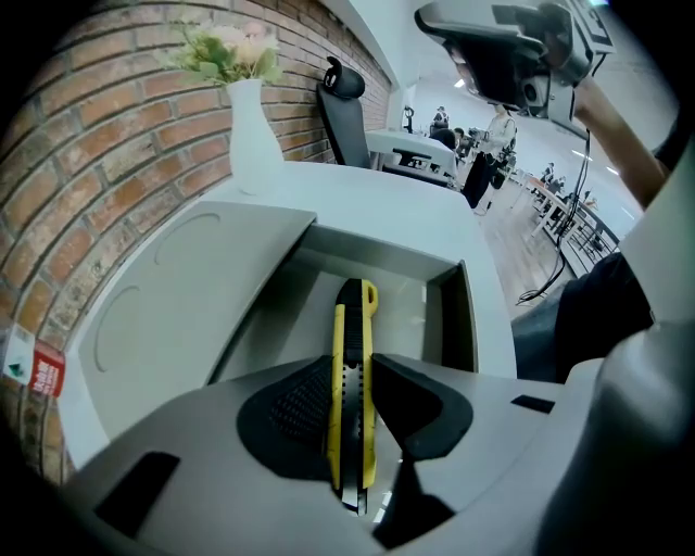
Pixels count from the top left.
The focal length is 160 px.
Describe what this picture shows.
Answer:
A gripper holds a yellow and black utility knife over an open grey box on a white table beside a brick wall, with a vase of flowers nearby and people in the room behind.
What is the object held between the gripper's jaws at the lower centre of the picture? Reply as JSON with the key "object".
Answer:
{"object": "yellow and black utility knife"}
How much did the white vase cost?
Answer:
The photo doesn't show what the vase cost, so I can't tell.
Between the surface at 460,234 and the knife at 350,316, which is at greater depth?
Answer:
My answer is the surface at 460,234.
